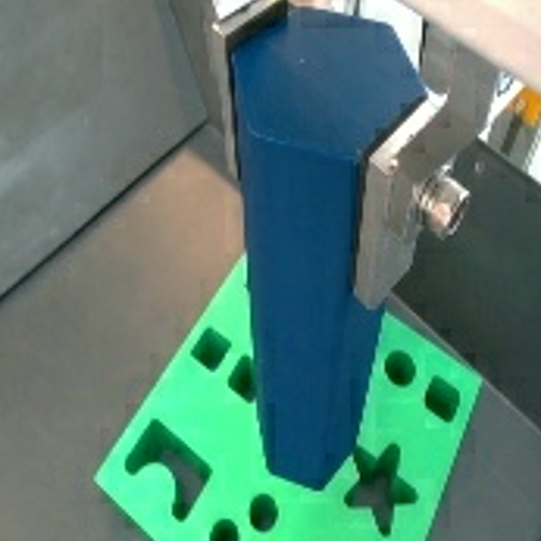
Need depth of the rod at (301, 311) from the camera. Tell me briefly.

The camera is 0.147 m from the rod at (301, 311).

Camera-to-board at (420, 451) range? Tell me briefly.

0.382 m from the camera.

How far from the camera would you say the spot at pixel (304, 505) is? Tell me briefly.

Roughly 0.364 m.

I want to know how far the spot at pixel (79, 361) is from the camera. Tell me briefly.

Close to 0.481 m.

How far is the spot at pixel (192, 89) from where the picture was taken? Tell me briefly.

It's about 0.622 m away.

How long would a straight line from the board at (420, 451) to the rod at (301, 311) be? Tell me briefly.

They're about 0.278 m apart.

